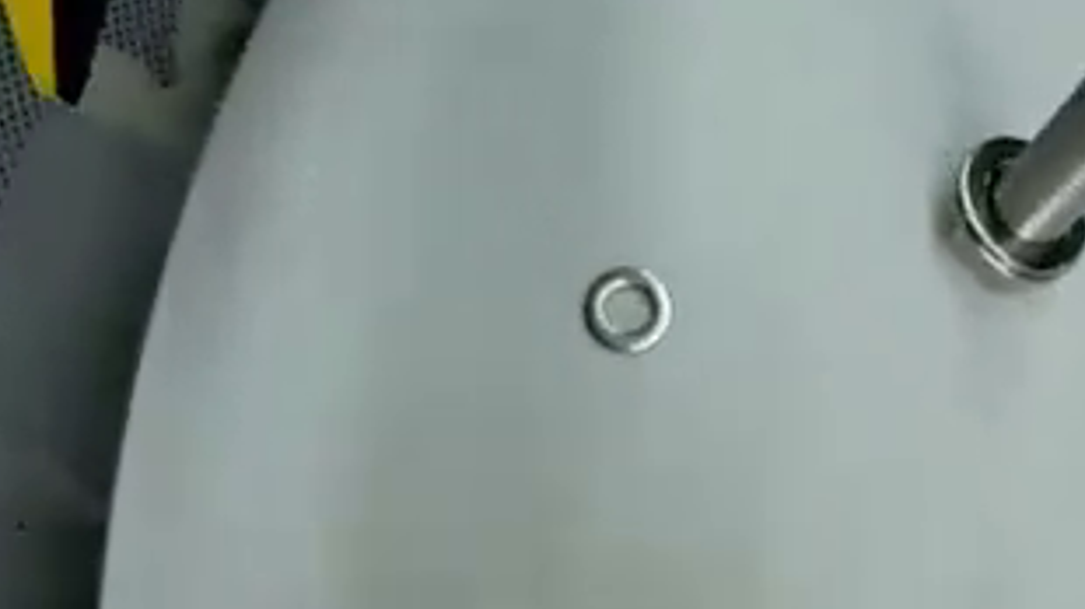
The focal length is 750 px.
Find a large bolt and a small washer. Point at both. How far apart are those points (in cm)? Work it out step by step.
Large bolt: pixel (1020, 194), depth ≈ 13.9 cm
Small washer: pixel (614, 285), depth ≈ 16.3 cm
Gap across the image ≈ 8.9 cm
Depth gap = 16.3 - 13.9 = 2.4 cm
Total distance = √(gap across the image² + depth gap²) = √(8.9² + 2.4²) = 9.2 cm
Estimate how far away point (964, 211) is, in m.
0.152
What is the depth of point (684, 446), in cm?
15.4
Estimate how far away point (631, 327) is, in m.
0.161
